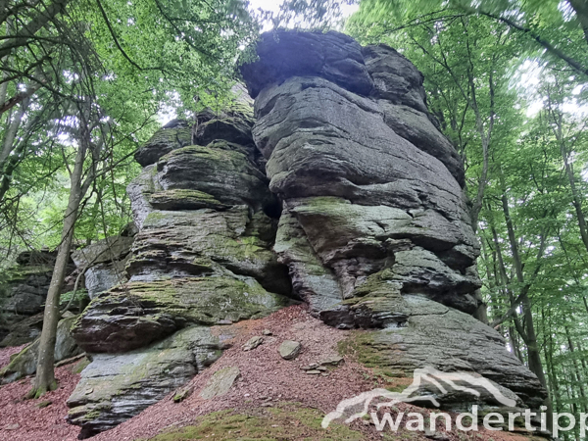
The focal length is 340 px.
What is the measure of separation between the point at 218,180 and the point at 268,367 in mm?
7119

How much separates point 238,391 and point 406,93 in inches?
474

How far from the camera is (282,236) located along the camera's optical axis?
10.1 metres

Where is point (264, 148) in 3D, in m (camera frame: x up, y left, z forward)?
(2.46, 1.01, 11.67)

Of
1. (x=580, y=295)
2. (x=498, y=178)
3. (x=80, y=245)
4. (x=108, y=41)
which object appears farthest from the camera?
(x=80, y=245)

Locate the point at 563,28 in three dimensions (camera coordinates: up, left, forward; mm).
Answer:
(4638, -6512, 8161)

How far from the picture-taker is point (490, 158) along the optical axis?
515 inches

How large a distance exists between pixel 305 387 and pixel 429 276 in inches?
173

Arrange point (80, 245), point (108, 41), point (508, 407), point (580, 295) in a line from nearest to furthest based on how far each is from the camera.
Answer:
point (508, 407) → point (108, 41) → point (580, 295) → point (80, 245)

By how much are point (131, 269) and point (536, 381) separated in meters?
9.69

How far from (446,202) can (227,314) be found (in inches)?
290

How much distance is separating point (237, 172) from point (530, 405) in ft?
33.5

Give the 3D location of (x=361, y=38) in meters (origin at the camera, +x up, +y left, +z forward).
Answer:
(7.79, -2.88, 14.57)

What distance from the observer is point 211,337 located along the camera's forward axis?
25.9 ft

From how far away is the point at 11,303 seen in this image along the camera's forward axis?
52.9 ft

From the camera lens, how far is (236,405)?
17.1 ft

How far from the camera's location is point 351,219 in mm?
9197

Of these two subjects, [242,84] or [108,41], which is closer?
[108,41]

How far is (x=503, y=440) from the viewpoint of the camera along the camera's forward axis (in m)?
5.11

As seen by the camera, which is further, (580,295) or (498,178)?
(498,178)

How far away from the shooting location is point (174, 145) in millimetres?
14599

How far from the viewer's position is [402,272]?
27.2 feet
